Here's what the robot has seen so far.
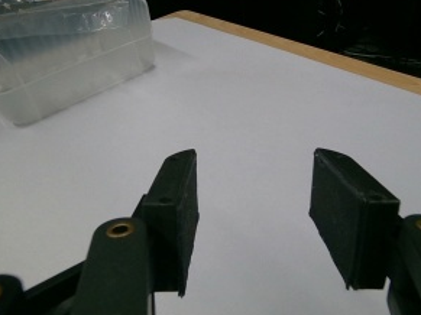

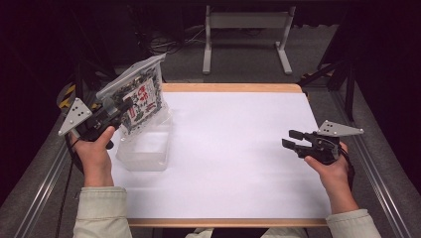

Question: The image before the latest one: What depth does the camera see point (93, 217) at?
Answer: about 27.6 centimetres

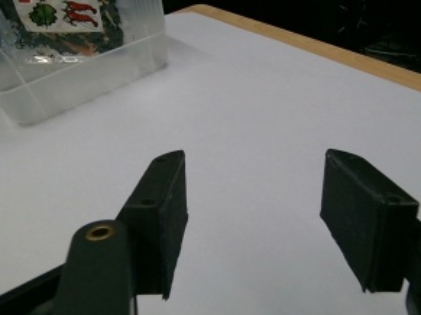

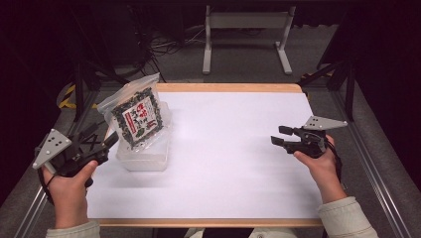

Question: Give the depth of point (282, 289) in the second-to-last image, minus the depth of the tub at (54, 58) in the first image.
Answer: -18.9 centimetres

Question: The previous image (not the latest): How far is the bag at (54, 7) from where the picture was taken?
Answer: about 39.0 centimetres

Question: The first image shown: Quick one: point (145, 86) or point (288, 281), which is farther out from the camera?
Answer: point (145, 86)

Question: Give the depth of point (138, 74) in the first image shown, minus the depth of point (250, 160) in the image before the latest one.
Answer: 17.2 centimetres

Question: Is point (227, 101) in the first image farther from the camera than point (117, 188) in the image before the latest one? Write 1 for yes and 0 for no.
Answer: 1

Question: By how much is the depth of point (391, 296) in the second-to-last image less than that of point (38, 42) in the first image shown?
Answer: 19.0 centimetres

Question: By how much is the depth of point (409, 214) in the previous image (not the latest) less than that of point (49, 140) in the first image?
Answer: 30.0 centimetres

